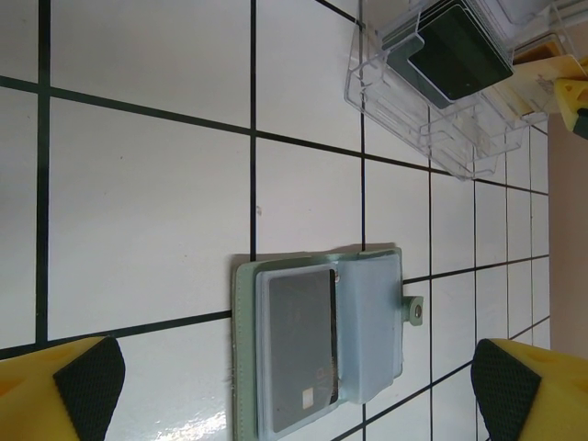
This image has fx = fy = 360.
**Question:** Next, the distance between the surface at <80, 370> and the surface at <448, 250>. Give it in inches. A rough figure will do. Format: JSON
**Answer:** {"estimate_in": 14}

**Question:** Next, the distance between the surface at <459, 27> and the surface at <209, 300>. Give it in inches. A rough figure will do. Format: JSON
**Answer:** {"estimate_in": 9}

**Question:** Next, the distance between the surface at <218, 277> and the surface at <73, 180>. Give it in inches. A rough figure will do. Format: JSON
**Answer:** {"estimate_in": 3}

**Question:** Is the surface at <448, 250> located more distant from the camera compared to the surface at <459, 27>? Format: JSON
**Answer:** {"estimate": true}

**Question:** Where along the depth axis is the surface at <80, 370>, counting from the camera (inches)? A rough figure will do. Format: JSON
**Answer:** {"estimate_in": 3}

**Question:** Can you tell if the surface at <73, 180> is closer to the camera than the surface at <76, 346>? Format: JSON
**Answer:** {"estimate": false}

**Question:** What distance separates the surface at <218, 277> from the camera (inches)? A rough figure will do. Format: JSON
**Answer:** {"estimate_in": 7}

